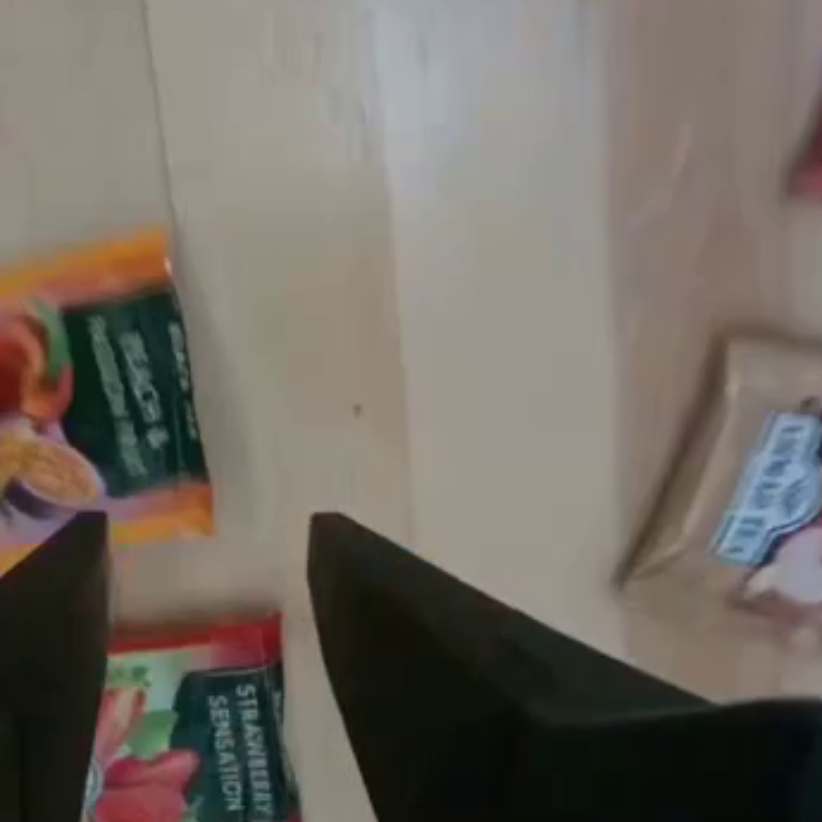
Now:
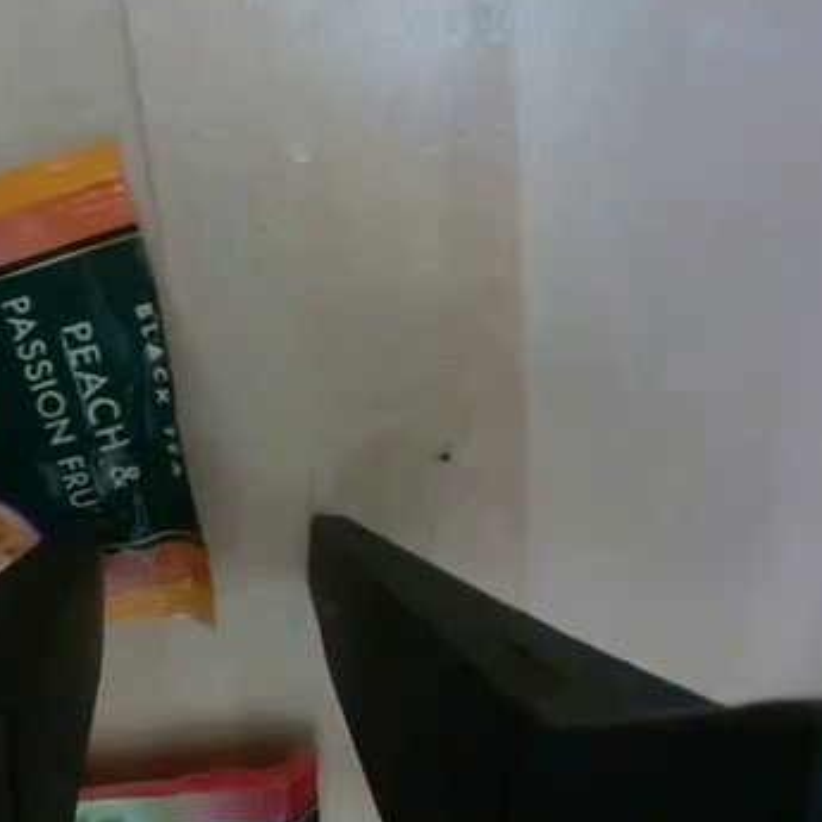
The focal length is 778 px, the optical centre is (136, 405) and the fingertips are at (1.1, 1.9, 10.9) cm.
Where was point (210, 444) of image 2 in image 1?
[215, 406]
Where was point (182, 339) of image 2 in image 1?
[199, 341]
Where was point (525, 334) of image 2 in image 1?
[401, 333]
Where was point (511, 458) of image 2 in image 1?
[399, 412]
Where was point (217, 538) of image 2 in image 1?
[216, 476]
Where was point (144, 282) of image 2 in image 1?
[175, 314]
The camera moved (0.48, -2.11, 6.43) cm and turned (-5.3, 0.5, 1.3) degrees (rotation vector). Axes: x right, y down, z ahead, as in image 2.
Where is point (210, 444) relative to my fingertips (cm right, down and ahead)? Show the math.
In image 1: (215, 406)
Lens distortion: small
Without the rotation = (215, 406) rotated by (5.3, -0.5, -1.3) degrees = (208, 332)
Shift in y = 332 - 444 = -112 px
Pixels from centre = 332 - 405 = -73 px
Depth = (focal length * move down - pixels from centre * move ahead) / shift = (778 * (-2.11) - (-73) * 6.43) / (-112) = (-1641.58 - (-469.39)) / (-112) = -1172.19 / (-112) = 10.5 cm
Right of the camera = (x - centre x) * depth / focal length = (210 - 136) * 10.5 / 778 = 1.0 cm
Down from the camera = (y - centre y) * depth / focal length = (444 - 405) * 10.5 / 778 = 0.5 cm
Offset = (right, down, depth) - fingertips = (1.0, 0.5, 10.5) - (1.1, 1.9, 10.9) = (-0.1, -1.4, -0.4) cm
Between the fingers? maybe
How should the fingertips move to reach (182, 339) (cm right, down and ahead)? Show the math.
In image 1: (199, 341)
Lens distortion: small
Without the rotation = (199, 341) rotated by (5.3, -0.5, -1.3) degrees = (191, 266)
Shift in y = 266 - 339 = -73 px
Pixels from centre = 266 - 405 = -139 px
Depth = (focal length * move down - pixels from centre * move ahead) / shift = (778 * (-2.11) - (-139) * 6.43) / (-73) = (-1641.58 - (-893.77)) / (-73) = -747.81 / (-73) = 10.2 cm
Right of the camera = (x - centre x) * depth / focal length = (182 - 136) * 10.2 / 778 = 0.6 cm
Down from the camera = (y - centre y) * depth / focal length = (339 - 405) * 10.2 / 778 = -0.9 cm
Offset = (right, down, depth) - fingertips = (0.6, -0.9, 10.2) - (1.1, 1.9, 10.9) = (-0.5, -2.8, -0.7) cm
Between the fingers? no
